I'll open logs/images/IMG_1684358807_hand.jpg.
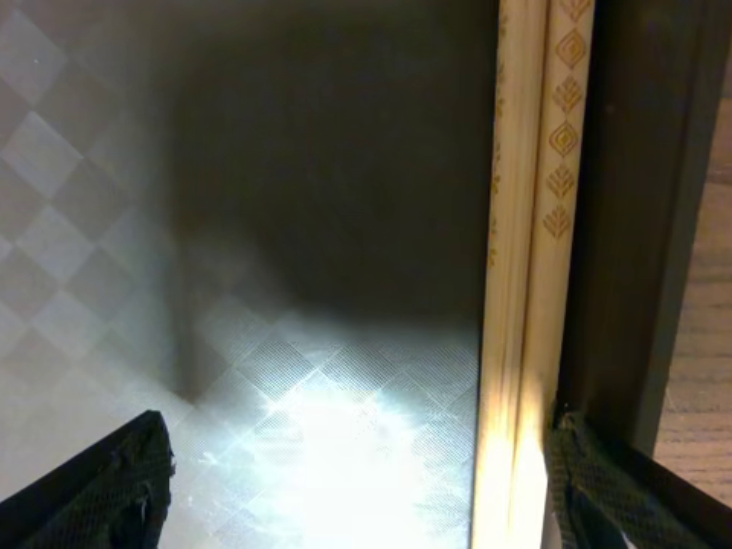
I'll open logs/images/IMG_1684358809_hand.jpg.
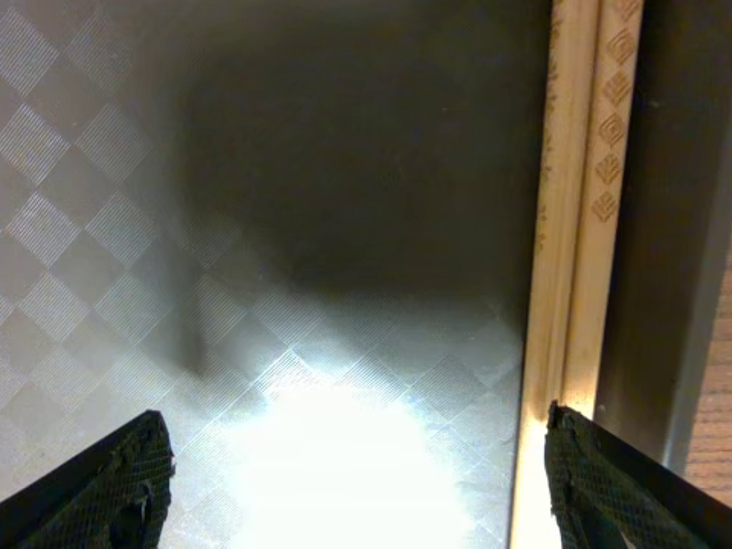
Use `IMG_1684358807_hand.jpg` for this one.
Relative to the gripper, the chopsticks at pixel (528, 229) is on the right.
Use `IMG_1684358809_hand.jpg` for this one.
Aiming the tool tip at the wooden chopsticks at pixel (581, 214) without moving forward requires 0.047 meters to the right and 0.041 meters up.
